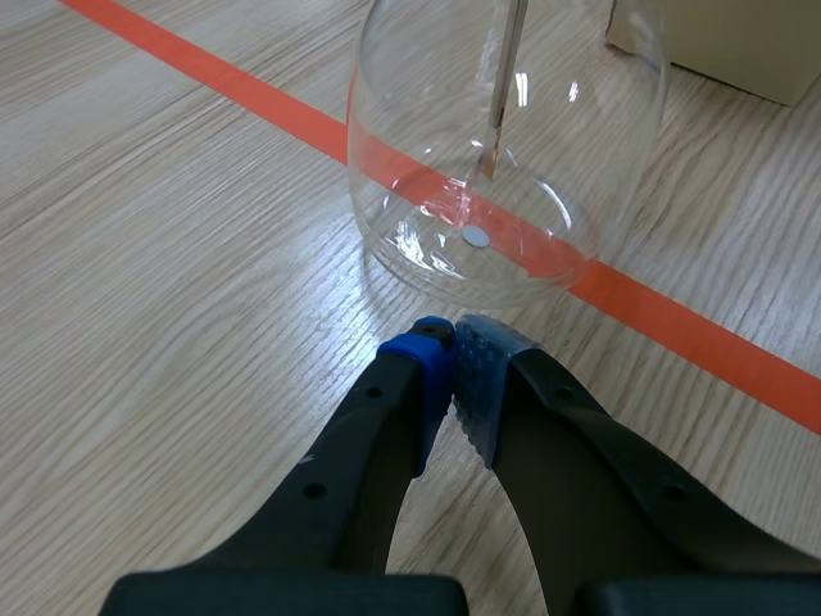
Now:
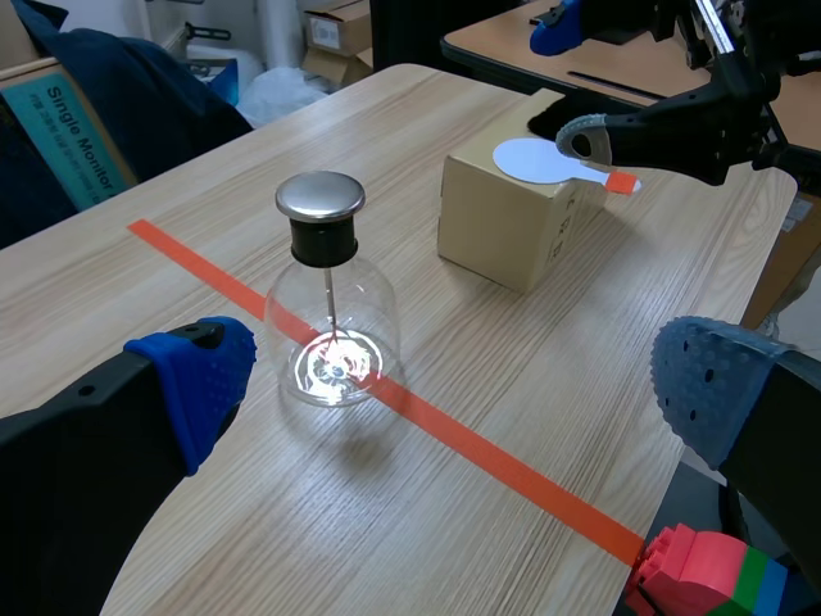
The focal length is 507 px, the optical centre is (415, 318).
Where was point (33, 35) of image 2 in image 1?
out of view
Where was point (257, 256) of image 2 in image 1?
[291, 41]
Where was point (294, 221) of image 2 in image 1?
out of view
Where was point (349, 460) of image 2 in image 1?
hidden
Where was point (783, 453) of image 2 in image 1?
on the gripper
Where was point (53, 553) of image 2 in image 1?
on the gripper
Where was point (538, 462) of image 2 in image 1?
out of view
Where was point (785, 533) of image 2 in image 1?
on the gripper
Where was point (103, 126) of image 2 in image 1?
out of view
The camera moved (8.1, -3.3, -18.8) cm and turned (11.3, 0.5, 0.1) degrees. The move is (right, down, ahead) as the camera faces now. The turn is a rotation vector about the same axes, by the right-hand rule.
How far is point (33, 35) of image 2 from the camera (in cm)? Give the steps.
Same point in image 1: out of view, so can't triangulate
Depth ≈ 52.8 cm
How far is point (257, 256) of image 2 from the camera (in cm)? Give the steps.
Same point in image 1: (291, 41)
Lens distortion: small
With the camera's turn undone = (291, 41) rotated by (-11.3, -0.5, -0.1) degrees = (296, 159)
Shift in y = 159 - 256 = -97 px
Pixels from centre = 159 - 318 = -159 px
Depth = (focal length * move down - pixels from centre * move ahead) / shift = (507 * (-3.3) - (-159) * (-18.8)) / (-97) = (-1673.1 - 2989.2) / (-97) = -4662.3 / (-97) = 48.1 cm
